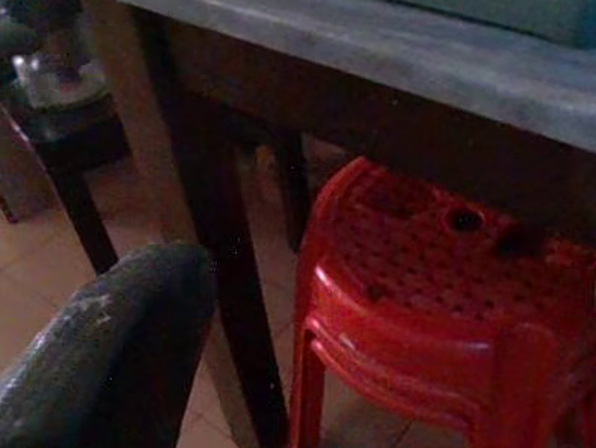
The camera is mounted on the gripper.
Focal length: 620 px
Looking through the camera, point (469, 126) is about 30.2 cm away.
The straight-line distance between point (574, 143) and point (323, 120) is 17.3 cm.
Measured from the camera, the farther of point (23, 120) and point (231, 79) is point (23, 120).
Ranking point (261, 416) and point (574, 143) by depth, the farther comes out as point (261, 416).
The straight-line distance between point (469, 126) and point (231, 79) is 18.8 cm.
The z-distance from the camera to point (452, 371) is 48.8 cm.
